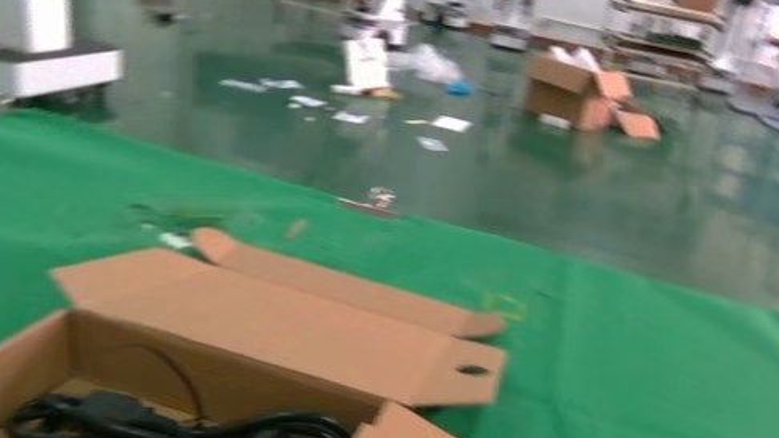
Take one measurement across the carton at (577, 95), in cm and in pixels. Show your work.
Physical span: about 59.1 cm
Endpoints: (529, 84), (613, 104)
Apparent span = sqrt((613 - 529)^2 + (104 - 84)^2) = 86 px
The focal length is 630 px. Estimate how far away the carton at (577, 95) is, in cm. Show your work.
Distance = focal length * physical span / apparent span = 630 * 59.1 / 86 = 432.9 cm
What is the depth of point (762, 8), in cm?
508.7
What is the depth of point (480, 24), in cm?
588.1
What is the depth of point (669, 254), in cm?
289.2
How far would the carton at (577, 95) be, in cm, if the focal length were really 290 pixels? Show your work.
Distance = focal length * physical span / apparent span = 290 * 59.1 / 86 = 199.3 cm
